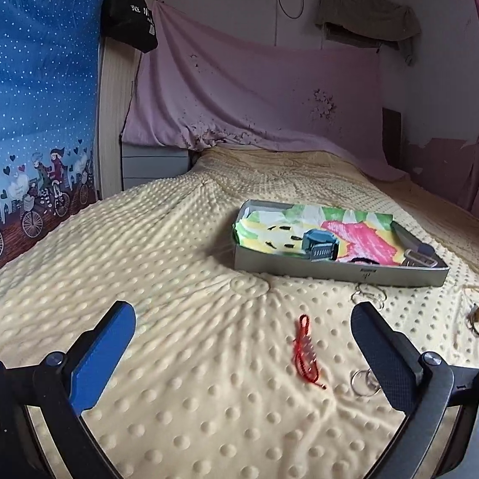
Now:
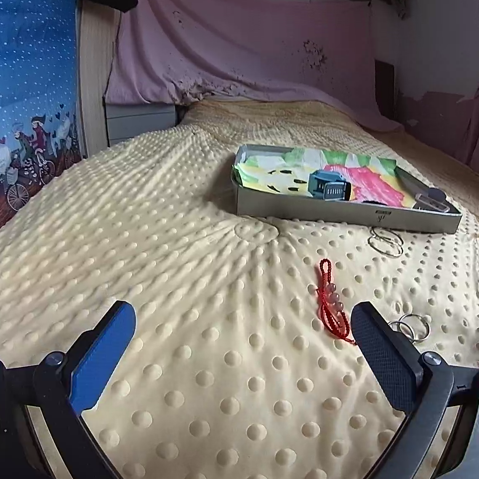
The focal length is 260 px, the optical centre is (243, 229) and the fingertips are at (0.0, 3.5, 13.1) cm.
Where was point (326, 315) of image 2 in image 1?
[299, 362]
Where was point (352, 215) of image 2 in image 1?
[338, 273]
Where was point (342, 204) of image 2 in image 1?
[329, 264]
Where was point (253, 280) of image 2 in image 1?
[240, 329]
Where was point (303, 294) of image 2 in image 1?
[281, 344]
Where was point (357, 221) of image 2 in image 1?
[344, 278]
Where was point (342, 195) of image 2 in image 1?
[330, 255]
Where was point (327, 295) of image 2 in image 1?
[302, 346]
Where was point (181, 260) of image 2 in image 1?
[180, 308]
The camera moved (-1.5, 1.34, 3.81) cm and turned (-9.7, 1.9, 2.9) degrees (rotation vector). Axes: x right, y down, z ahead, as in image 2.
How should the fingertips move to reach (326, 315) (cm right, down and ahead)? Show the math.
Match in image 1: (299, 362)
Lens distortion: large, but it mostly cancels out here
With the camera's turn undone = (299, 362) rotated by (9.7, -1.9, -2.9) degrees = (292, 307)
Disparity in x = 292 - 326 = -34 px
Pixels from centre = 292 - 243 = 49 px
Depth = (focal length * move right - pixels from centre * move ahead) / disparity = (260 * (-1.5) - 49 * 3.81) / (-34) = (-390 - 186.69) / (-34) = -576.69 / (-34) = 17.0 cm
Right of the camera: about 5.8 cm
Down from the camera: about 6.0 cm
Offset = (right, down, depth) - fingertips = (5.8, 6.0, 17.0) - (0.0, 3.5, 13.1) = (5.8, 2.5, 3.9) cm
Would the fingertips close on that exact spot? no
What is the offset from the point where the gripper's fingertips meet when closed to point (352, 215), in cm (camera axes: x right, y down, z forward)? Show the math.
Match in image 1: (338, 273)
Lens distortion: small
With the camera's turn undone = (338, 273) rotated by (9.7, -1.9, -2.9) degrees = (328, 224)
Disparity in x = 328 - 352 = -24 px
Pixels from centre = 328 - 243 = 85 px
Depth = (focal length * move right - pixels from centre * move ahead) / disparity = (260 * (-1.5) - 85 * 3.81) / (-24) = (-390 - 323.85) / (-24) = -713.85 / (-24) = 29.7 cm
Right of the camera: about 13.3 cm
Down from the camera: about -1.8 cm
Offset = (right, down, depth) - fingertips = (13.3, -1.8, 29.7) - (0.0, 3.5, 13.1) = (13.3, -5.3, 16.6) cm
Would the fingertips close on that exact spot? no
